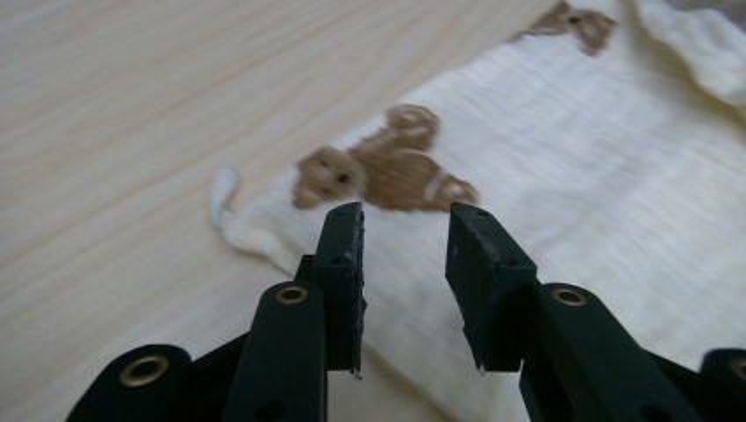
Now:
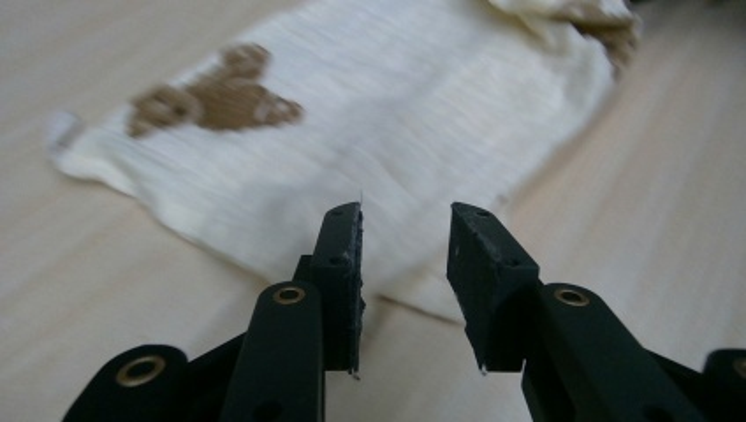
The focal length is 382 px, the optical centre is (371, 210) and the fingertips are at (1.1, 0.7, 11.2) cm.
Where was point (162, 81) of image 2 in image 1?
[326, 142]
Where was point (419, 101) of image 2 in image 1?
[617, 203]
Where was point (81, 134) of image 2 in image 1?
[248, 199]
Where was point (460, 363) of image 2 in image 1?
out of view
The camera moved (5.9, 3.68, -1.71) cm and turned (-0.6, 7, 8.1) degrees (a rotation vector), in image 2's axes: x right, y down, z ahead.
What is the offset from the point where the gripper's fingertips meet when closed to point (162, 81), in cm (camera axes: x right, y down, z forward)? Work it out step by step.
Same point in image 1: (326, 142)
Lens distortion: small
Corrected for the turn = (326, 142) rotated by (0.6, -7, -8.1) degrees = (268, 147)
Shift in x = 268 - 162 = 106 px
Pixels from centre = 268 - 371 = -103 px
Depth = (focal length * move right - pixels from centre * move ahead) / shift = (382 * 5.9 - (-103) * (-1.71)) / 106 = (2253.8 - 176.13) / 106 = 2077.67 / 106 = 19.6 cm
Right of the camera = (x - centre x) * depth / focal length = (162 - 371) * 19.6 / 382 = -10.7 cm
Down from the camera = (y - centre y) * depth / focal length = (81 - 210) * 19.6 / 382 = -6.6 cm
From the fingertips = (right, down, depth) - fingertips = (-10.7, -6.6, 19.6) - (1.1, 0.7, 11.2) = (-11.8, -7.3, 8.4) cm
Is that point where the fingertips would close? no
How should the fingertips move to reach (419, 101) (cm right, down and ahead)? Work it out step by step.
Same point in image 1: (617, 203)
Lens distortion: small
Corrected for the turn = (617, 203) rotated by (0.6, -7, -8.1) degrees = (552, 170)
Shift in x = 552 - 419 = 133 px
Pixels from centre = 552 - 371 = 181 px
Depth = (focal length * move right - pixels from centre * move ahead) / shift = (382 * 5.9 - 181 * (-1.71)) / 133 = (2253.8 - (-309.51)) / 133 = 2563.31 / 133 = 19.3 cm
Right of the camera = (x - centre x) * depth / focal length = (419 - 371) * 19.3 / 382 = 2.4 cm
Down from the camera = (y - centre y) * depth / focal length = (101 - 210) * 19.3 / 382 = -5.5 cm
From the fingertips = (right, down, depth) - fingertips = (2.4, -5.5, 19.3) - (1.1, 0.7, 11.2) = (1.3, -6.2, 8.1) cm
Is that point where the fingertips would close? no
